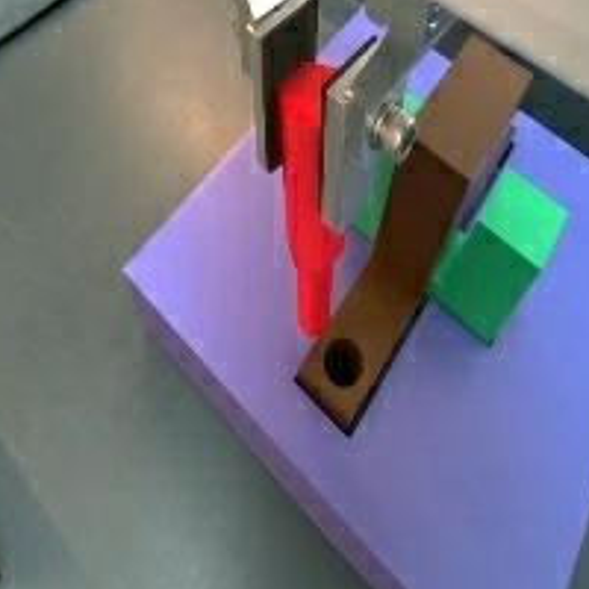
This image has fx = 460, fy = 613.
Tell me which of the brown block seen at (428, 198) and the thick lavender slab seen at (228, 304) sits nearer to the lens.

The brown block.

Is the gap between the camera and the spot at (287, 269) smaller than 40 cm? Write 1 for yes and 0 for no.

1

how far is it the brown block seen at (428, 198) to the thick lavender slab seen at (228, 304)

10.6 cm.

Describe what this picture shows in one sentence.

A metal gripper holds a red peg-like part beside a brown angled piece with a round hole, with green blocks nearby, all above a lavender slab on a grey surface.

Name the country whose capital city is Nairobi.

Kenya

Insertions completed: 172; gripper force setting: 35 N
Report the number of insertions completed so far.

172 insertions

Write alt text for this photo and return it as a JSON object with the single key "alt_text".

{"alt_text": "Metal gripper holding a red peg near a brown bracket-like part with a hole, on a lavender slab with green blocks"}

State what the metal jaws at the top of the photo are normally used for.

Gripping and holding objects

